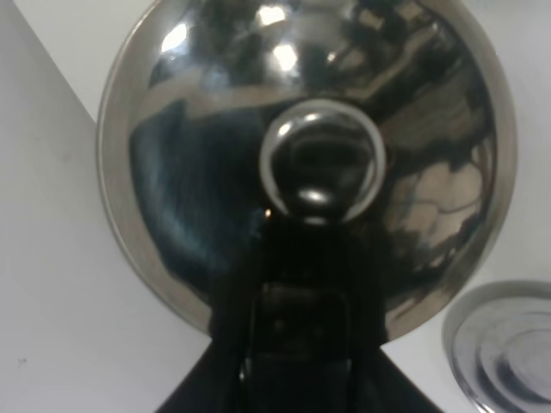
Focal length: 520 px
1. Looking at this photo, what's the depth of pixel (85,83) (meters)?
0.363 meters.
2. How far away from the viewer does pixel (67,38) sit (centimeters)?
34.8 centimeters from the camera.
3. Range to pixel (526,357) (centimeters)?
Around 26.2 centimeters.
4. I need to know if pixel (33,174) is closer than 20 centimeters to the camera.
No.
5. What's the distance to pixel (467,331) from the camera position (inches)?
Around 10.8 inches.
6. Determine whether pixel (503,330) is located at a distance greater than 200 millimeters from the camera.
Yes.
